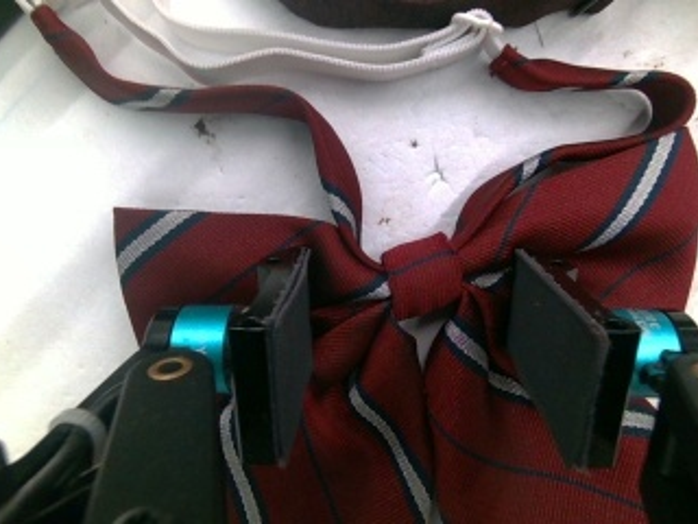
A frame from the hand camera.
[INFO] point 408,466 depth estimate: 10.8 centimeters.
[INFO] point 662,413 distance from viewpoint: 6.2 centimeters.
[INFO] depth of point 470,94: 11.7 centimeters.
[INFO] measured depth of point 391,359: 10.2 centimeters.
